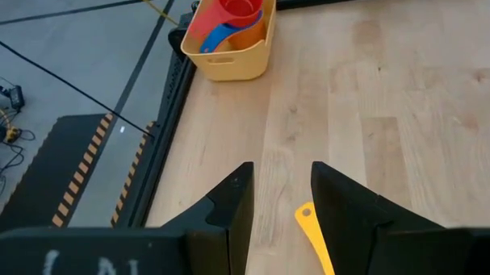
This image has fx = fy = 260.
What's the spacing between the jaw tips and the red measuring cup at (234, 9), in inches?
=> approx 17.2 inches
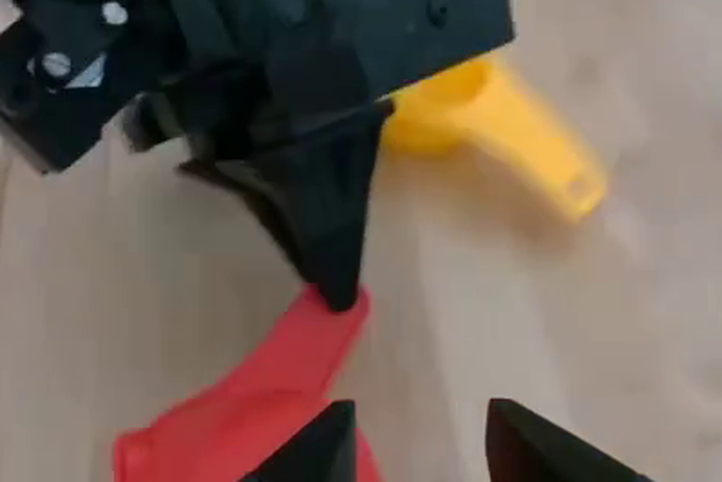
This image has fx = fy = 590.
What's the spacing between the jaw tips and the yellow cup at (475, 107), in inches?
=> approx 7.6 inches
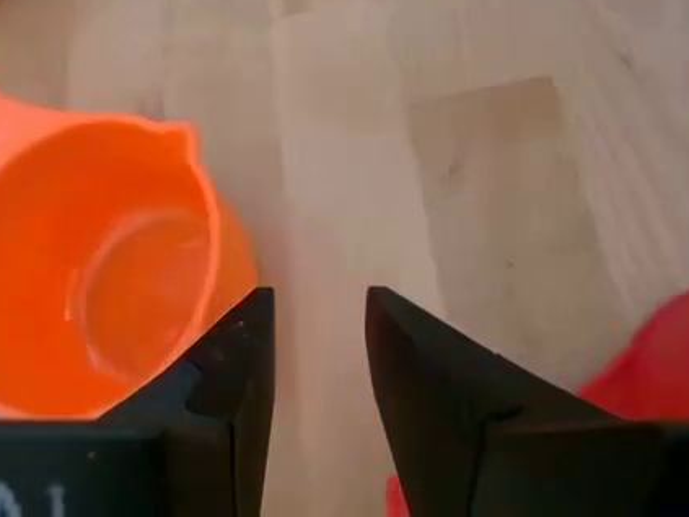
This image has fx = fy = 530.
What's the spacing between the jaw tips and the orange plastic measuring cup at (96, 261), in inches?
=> approx 4.3 inches
